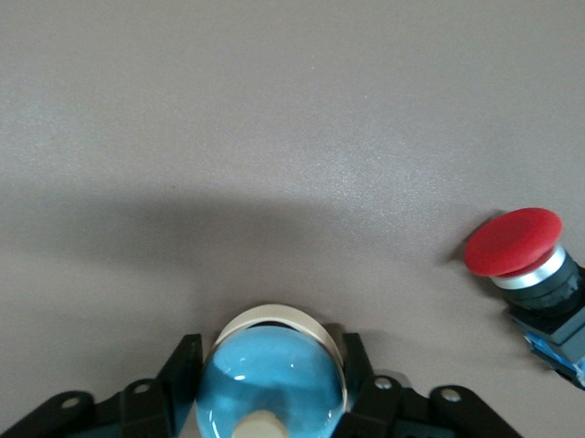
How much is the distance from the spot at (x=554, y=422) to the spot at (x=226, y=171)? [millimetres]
195 millimetres.
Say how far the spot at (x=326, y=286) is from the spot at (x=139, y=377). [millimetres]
96 millimetres.
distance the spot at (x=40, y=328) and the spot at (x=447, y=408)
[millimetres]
169 millimetres.
